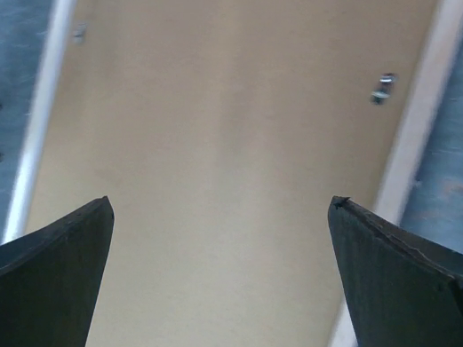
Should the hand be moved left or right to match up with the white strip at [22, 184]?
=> left
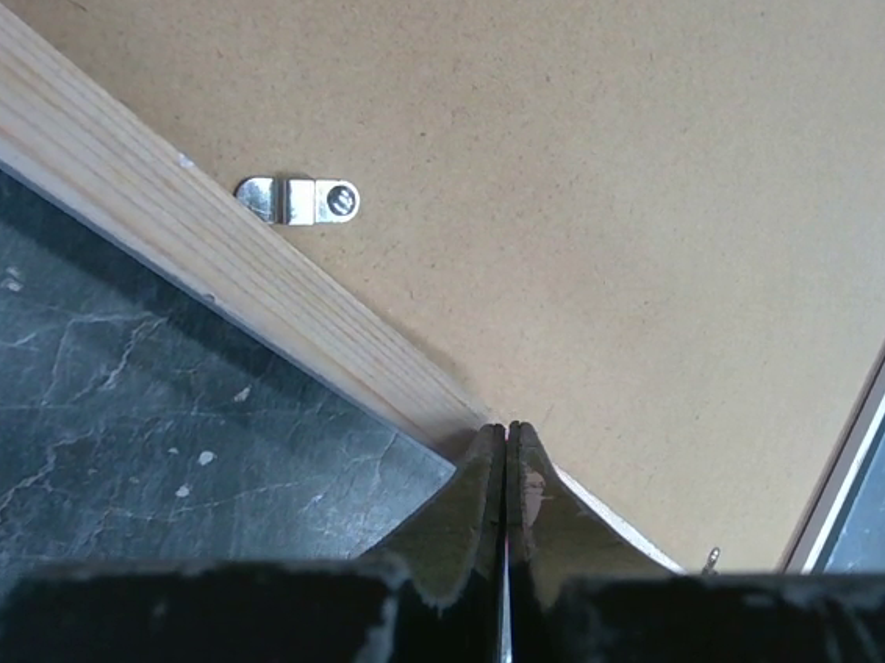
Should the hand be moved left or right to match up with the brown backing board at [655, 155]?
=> right
